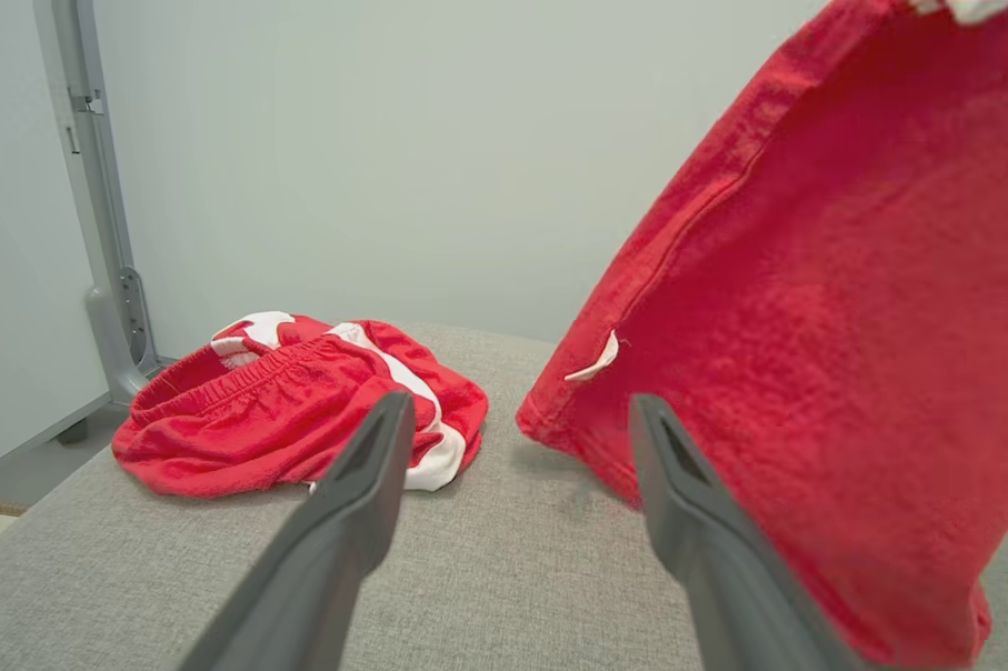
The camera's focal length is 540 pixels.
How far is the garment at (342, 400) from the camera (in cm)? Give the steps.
Real size ~ 21.1 cm
Endpoints: (131, 406), (485, 397)
Size in pixels = sqrt((485 - 131)**2 + (406 - 397)**2) = 354 px
Depth = focal length * real size / size in pixels = 540 * 21.1 / 354 = 32.2 cm
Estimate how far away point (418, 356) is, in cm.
37.3
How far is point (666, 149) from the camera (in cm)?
68.9
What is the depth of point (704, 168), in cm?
23.4
